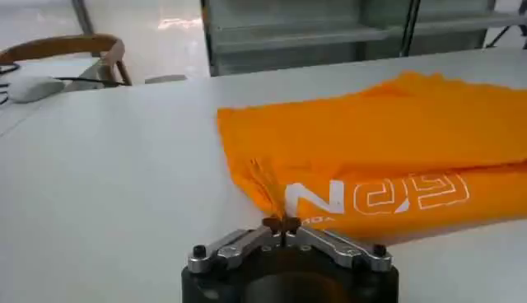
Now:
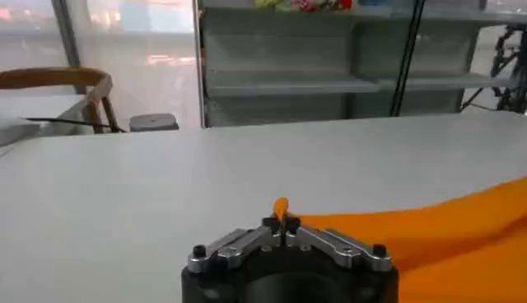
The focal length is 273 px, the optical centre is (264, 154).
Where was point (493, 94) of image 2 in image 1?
[520, 33]
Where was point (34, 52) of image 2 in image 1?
[50, 22]
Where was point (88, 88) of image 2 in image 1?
[102, 53]
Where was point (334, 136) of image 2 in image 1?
[322, 78]
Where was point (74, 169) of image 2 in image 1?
[95, 114]
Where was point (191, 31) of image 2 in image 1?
out of view
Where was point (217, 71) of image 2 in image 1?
[223, 28]
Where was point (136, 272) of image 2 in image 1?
[143, 175]
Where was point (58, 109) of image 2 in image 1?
[78, 70]
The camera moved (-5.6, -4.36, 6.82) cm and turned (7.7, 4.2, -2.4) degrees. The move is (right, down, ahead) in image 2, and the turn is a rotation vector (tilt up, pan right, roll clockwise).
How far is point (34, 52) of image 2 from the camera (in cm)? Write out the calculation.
Same point in image 1: (50, 22)
Lens distortion: small
Corrected for the turn = (50, 22) rotated by (-7.7, -4.2, 2.4) degrees = (35, 49)
Disparity in y = 49 - 52 = -3 px, too small to triangulate
Depth by eye ≈ 150.0 cm
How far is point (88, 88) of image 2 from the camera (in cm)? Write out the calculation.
Same point in image 1: (102, 53)
Lens distortion: small
Corrected for the turn = (102, 53) rotated by (-7.7, -4.2, 2.4) degrees = (85, 82)
Disparity in y = 82 - 88 = -6 px, too small to triangulate
Depth by eye ≈ 154.8 cm
